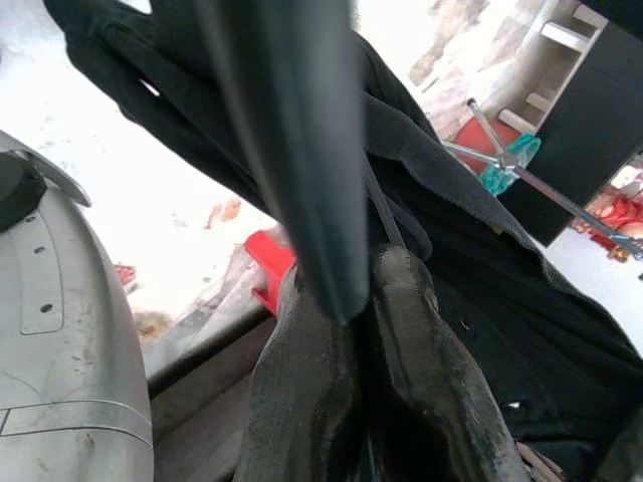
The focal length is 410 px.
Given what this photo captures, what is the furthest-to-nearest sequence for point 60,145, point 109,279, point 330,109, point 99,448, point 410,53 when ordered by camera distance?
point 410,53 > point 60,145 > point 109,279 > point 99,448 > point 330,109

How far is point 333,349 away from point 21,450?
0.186 m

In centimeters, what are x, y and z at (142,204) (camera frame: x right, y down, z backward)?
(-38.4, -7.9, -86.3)

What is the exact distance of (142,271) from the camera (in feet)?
3.163

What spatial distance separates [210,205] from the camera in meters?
0.968

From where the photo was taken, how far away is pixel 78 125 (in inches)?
27.77

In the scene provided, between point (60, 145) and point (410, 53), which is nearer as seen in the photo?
point (60, 145)

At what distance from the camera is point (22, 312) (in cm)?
22.0

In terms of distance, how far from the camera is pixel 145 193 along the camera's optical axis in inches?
33.72

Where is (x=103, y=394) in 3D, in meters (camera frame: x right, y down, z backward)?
(-0.108, 0.076, -0.201)

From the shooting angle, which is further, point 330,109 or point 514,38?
point 514,38

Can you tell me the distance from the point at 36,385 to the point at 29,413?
0.046 feet

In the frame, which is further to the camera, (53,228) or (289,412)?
(53,228)

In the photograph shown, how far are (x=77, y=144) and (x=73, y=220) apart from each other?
53.6 centimetres

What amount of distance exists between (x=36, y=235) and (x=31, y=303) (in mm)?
59

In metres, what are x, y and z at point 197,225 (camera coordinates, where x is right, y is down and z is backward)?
(-0.302, -0.038, -0.980)

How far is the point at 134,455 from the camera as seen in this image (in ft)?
0.634

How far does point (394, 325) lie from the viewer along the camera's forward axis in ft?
0.207

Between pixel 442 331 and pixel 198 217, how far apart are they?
95.9 centimetres

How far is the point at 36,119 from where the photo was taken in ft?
2.171

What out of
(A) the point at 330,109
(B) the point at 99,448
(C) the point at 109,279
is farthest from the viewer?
(C) the point at 109,279

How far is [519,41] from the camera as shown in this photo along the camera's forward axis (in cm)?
135.0

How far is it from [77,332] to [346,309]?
21.0 cm
